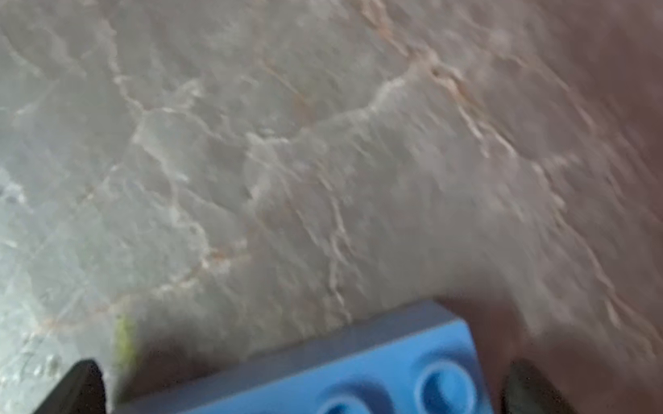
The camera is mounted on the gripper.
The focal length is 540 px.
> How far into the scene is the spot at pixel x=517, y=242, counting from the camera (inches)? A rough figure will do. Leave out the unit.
5
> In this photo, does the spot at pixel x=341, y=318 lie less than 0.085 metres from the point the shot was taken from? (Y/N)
N.
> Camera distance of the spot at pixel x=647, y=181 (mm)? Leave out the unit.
119
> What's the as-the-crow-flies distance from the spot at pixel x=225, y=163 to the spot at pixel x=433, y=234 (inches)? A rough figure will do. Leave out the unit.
2
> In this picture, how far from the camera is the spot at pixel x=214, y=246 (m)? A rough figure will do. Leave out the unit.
0.11
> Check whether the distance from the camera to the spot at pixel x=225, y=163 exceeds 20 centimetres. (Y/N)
N.
